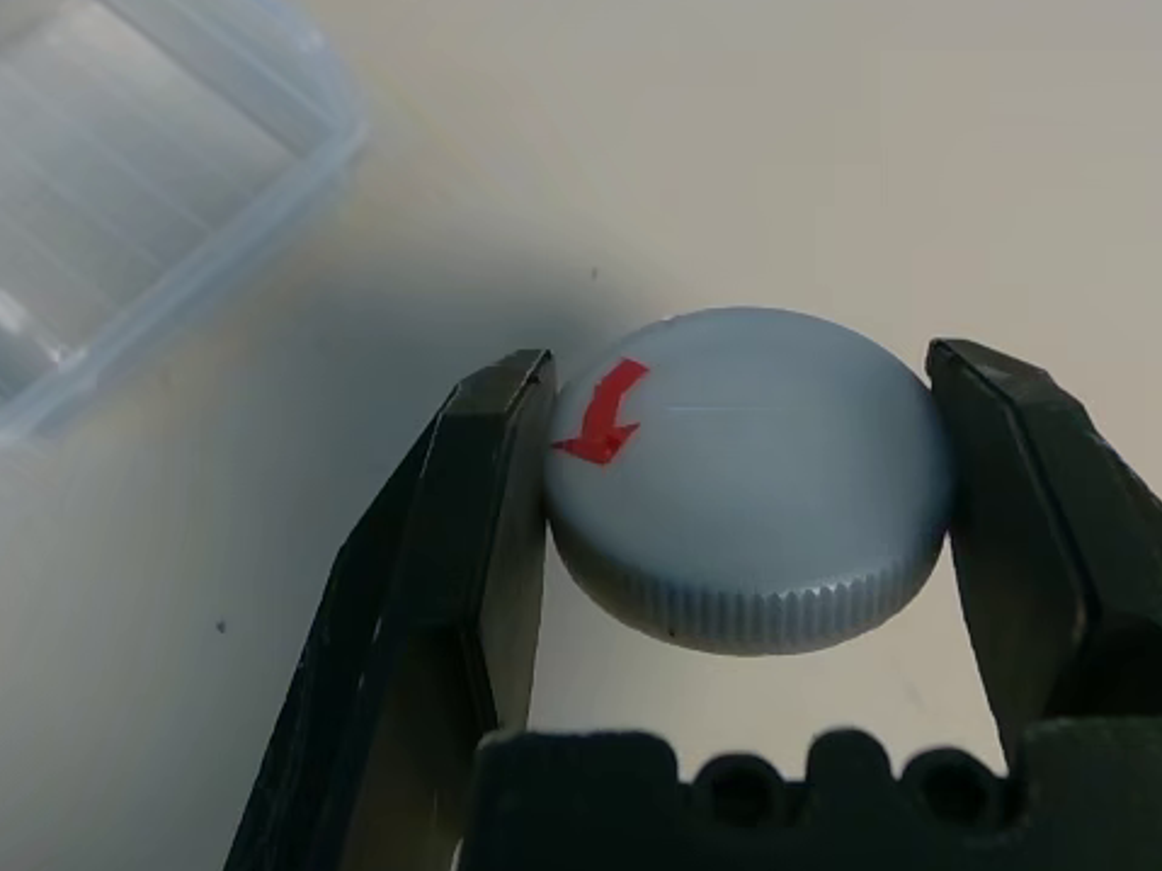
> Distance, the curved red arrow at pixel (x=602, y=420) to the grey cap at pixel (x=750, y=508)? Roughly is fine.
Around 2 cm.
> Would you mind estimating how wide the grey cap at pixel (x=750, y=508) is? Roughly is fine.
Maybe 5 cm.
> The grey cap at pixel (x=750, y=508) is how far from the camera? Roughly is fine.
Looks like 10 cm.
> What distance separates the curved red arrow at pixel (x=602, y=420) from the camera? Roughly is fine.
Depth: 11 cm.
